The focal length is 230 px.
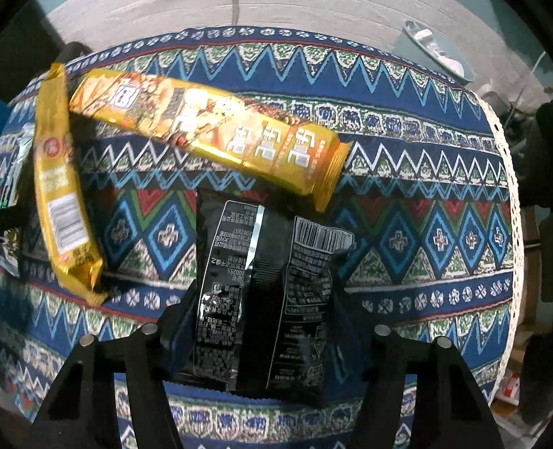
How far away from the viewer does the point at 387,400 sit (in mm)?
43

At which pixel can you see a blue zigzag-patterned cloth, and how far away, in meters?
(404, 196), 0.136 meters

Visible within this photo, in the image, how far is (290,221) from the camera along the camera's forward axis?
0.10 meters

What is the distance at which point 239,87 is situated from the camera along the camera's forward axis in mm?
140

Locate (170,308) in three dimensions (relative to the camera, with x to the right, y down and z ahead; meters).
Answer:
(-0.043, 0.034, 0.080)

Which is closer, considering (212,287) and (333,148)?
(212,287)

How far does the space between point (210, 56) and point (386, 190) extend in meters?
0.16

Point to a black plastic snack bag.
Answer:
(264,284)

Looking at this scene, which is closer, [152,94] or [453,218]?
[152,94]

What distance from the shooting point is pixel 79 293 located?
9.6cm

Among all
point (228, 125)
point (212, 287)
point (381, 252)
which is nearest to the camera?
point (212, 287)

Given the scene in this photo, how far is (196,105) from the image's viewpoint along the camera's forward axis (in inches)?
4.23

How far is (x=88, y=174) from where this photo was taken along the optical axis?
12.6 cm

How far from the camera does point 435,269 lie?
126mm

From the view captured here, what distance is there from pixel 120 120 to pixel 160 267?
0.314ft

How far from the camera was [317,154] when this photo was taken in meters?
0.11

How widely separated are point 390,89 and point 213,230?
6.56 inches

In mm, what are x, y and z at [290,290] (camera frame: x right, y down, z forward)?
(6, 28, 94)

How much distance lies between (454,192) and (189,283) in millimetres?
195
